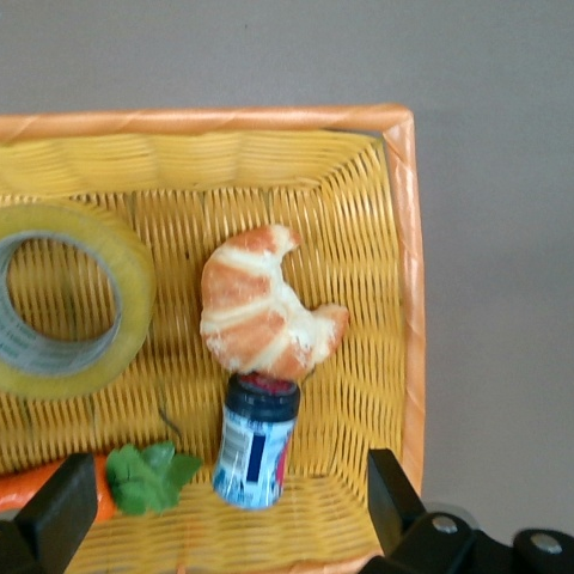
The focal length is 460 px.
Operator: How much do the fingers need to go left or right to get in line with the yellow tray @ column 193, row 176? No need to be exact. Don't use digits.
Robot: left by three centimetres
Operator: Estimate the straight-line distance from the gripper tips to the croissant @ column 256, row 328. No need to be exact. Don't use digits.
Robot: eleven centimetres
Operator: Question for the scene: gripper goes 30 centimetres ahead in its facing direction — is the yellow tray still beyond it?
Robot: no
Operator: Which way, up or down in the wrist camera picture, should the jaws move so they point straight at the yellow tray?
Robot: up
